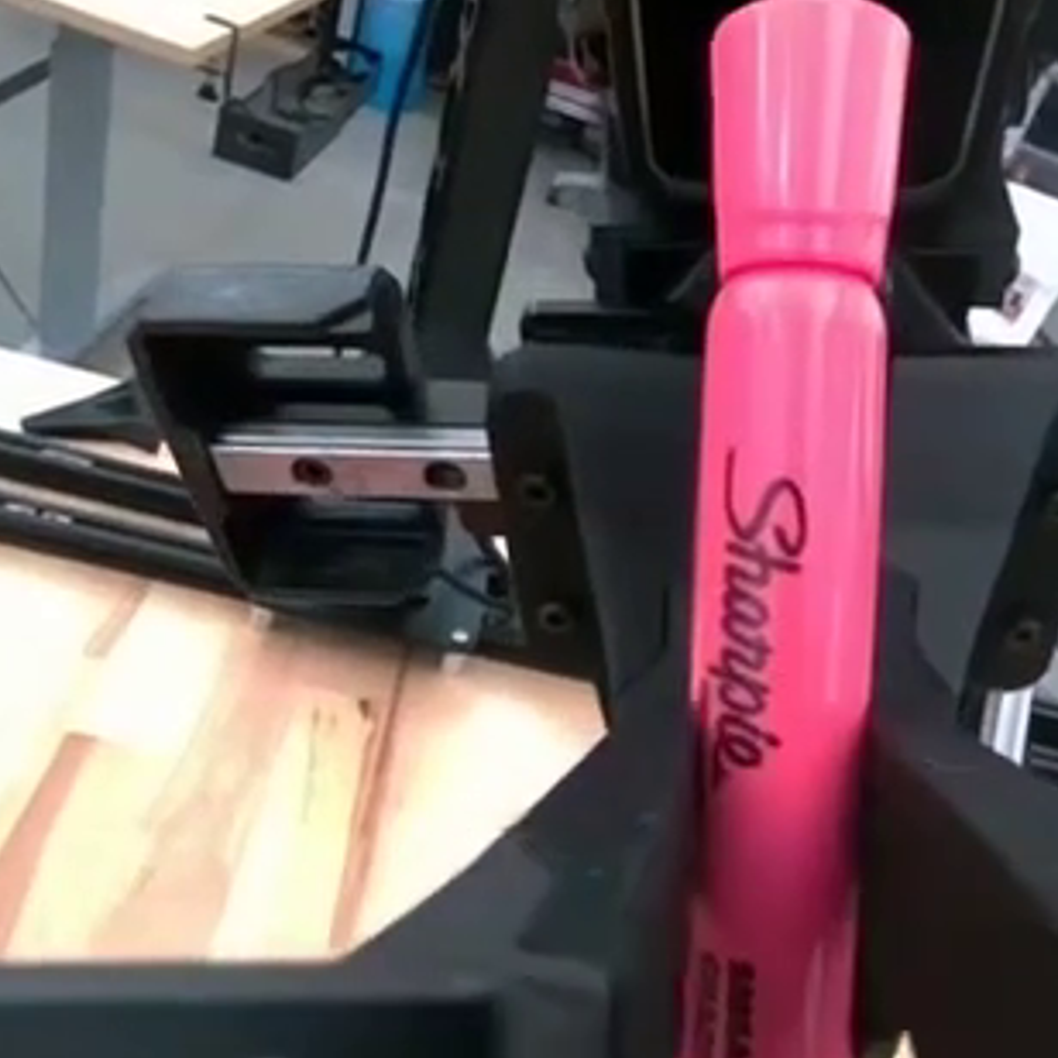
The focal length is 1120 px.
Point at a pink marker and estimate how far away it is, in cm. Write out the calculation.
Pixel: (815, 49)
Edges: (699, 564), (878, 571)
Size in the image = √((878 - 699)² + (571 - 564)²) = 179 px
Actual size ≈ 1.6 cm
Depth = focal length × actual size / size in the image = 1120 × 1.6 / 179 = 10.0 cm
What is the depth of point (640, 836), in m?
0.07
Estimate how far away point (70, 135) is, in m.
1.96
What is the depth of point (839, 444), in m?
0.10
